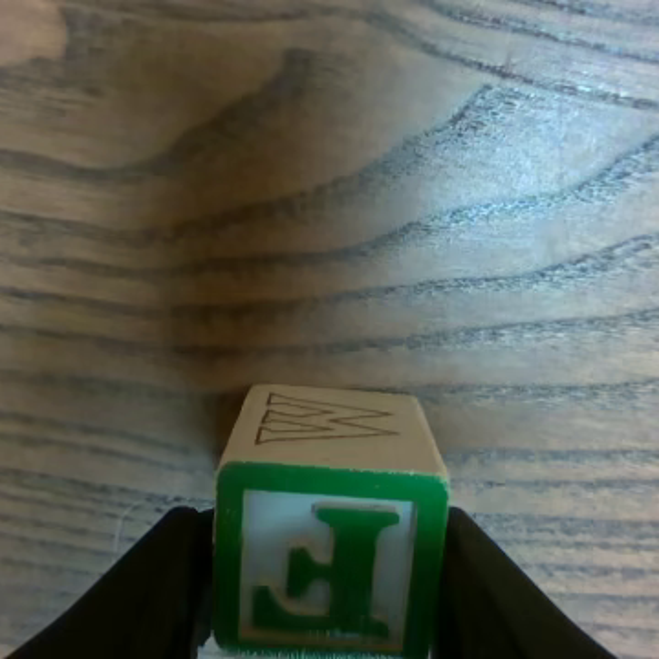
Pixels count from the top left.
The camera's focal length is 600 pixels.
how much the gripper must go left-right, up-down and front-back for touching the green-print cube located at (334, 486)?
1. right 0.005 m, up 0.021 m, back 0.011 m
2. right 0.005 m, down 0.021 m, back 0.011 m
1
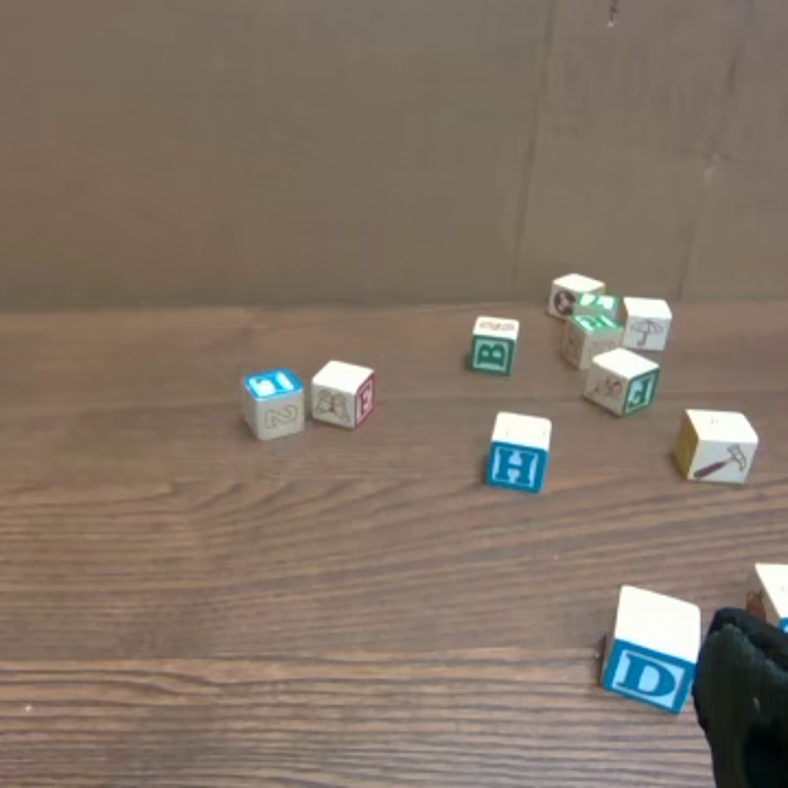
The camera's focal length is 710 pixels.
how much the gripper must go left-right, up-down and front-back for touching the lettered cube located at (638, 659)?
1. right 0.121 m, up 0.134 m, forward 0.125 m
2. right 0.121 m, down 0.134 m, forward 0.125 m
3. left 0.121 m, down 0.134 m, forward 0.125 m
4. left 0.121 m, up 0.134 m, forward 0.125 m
2
